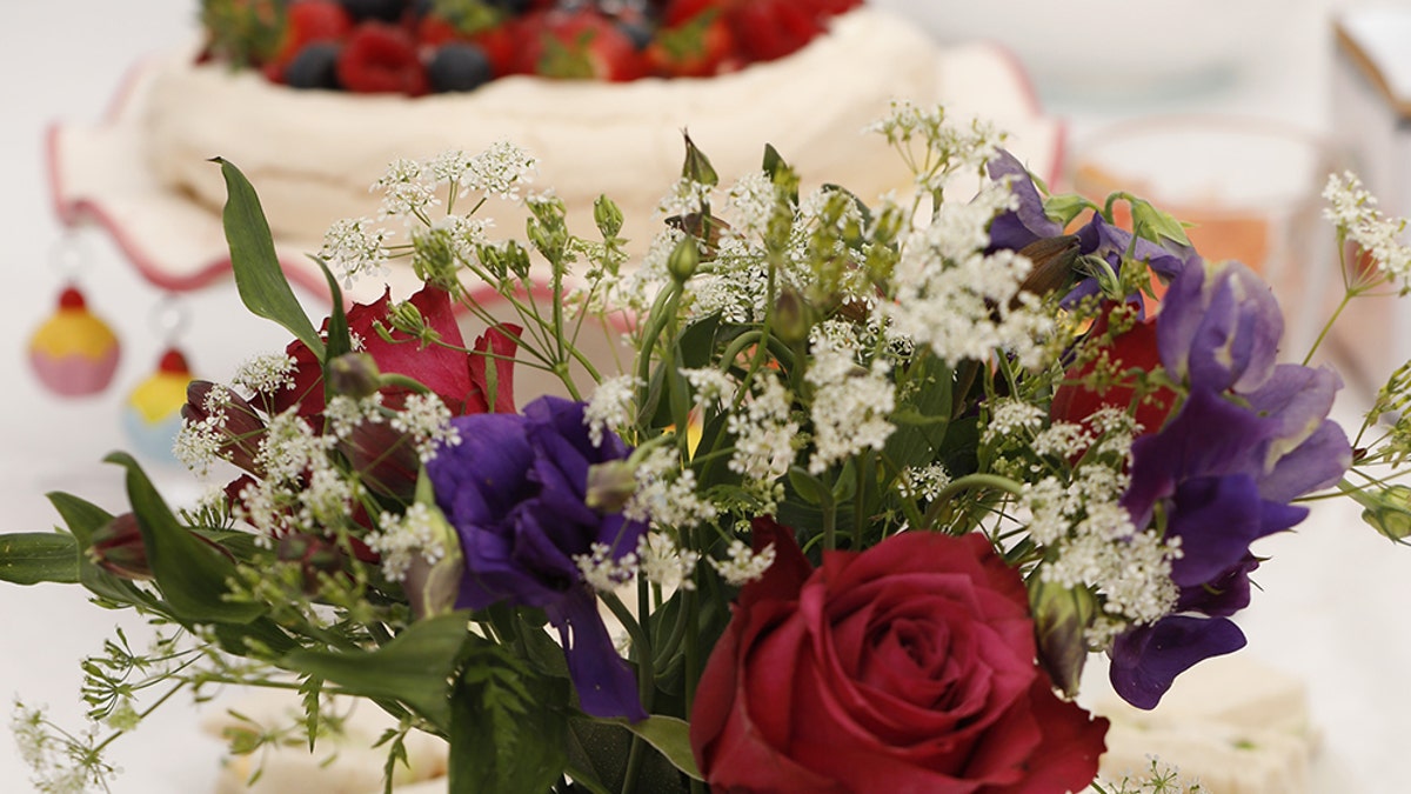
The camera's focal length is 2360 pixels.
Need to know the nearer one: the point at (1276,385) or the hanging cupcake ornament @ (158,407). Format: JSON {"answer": "point at (1276,385)"}
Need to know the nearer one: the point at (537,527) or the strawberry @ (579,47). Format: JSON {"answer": "point at (537,527)"}
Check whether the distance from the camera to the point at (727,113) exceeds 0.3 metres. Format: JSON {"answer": true}
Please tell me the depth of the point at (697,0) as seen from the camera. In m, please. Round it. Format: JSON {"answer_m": 0.70}
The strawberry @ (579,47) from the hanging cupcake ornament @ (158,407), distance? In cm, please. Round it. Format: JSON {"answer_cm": 16}
